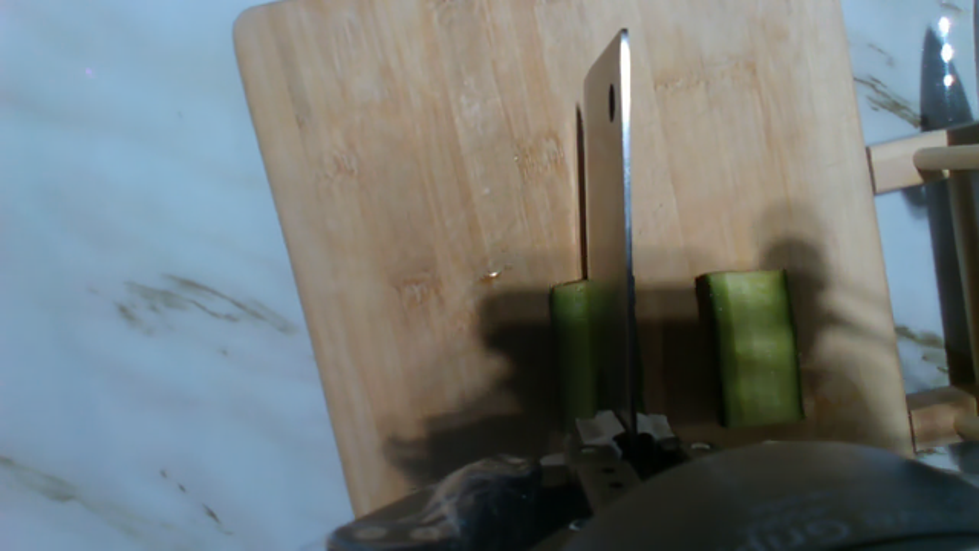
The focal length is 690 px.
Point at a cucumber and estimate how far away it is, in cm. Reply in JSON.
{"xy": [745, 308], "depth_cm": 26.3}
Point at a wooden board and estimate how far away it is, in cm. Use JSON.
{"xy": [413, 92], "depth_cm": 27.3}
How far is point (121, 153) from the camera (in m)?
0.290
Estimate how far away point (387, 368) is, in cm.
28.4
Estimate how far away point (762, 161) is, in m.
0.277
